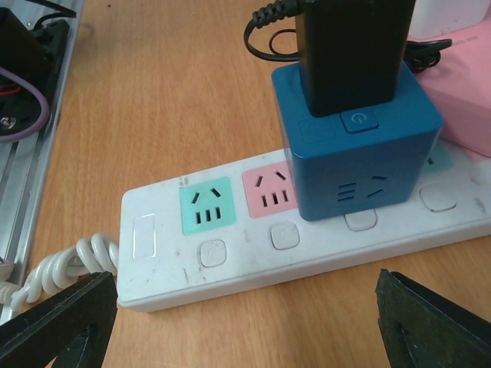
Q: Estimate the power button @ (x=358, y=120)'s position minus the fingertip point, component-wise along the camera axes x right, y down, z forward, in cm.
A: (4.6, -5.8, 2.5)
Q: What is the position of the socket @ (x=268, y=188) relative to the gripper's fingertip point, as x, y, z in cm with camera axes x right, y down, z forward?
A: (1.5, -3.0, 8.9)
